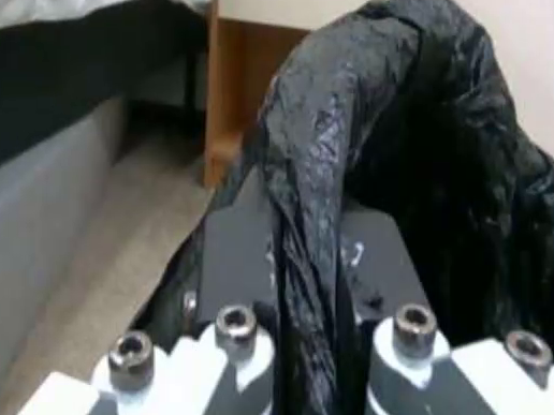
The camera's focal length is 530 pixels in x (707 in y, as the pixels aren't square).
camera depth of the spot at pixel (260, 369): 9.1 centimeters
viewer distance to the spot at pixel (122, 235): 92.1 centimeters
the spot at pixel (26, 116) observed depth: 61.7 centimeters
